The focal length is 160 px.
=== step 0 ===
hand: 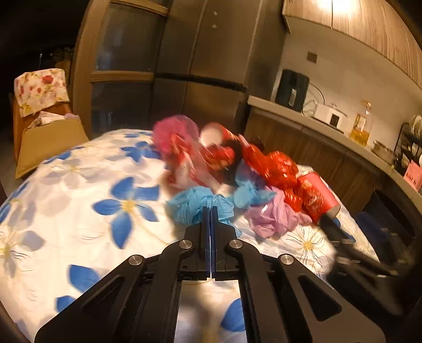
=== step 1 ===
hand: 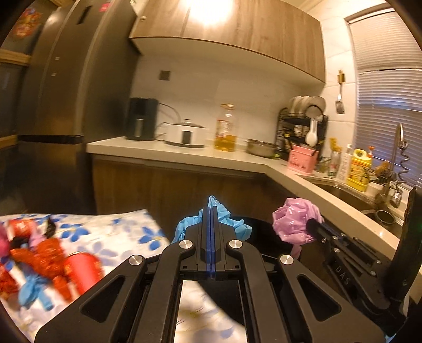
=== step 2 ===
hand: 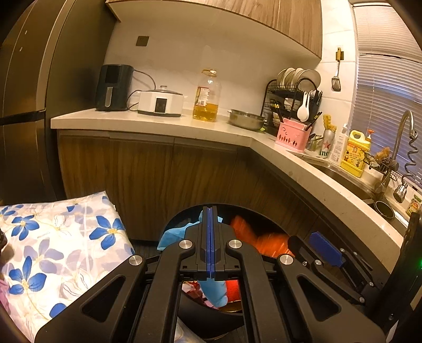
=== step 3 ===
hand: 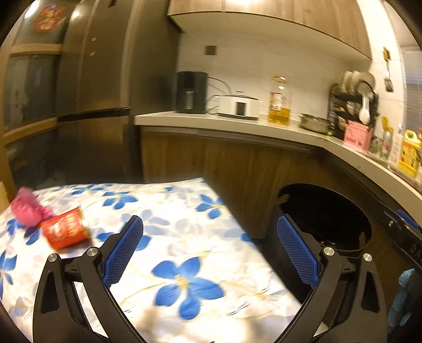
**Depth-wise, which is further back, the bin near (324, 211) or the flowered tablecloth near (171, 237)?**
The bin

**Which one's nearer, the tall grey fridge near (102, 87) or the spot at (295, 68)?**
The tall grey fridge near (102, 87)

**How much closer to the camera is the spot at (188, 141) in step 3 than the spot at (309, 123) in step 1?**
17.5 centimetres

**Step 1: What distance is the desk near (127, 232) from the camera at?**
Approximately 39.3 centimetres

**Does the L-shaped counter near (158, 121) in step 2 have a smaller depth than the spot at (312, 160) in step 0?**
Yes

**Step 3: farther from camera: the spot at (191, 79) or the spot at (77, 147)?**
The spot at (191, 79)

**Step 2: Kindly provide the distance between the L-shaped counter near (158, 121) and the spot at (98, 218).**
Approximately 45.3 centimetres

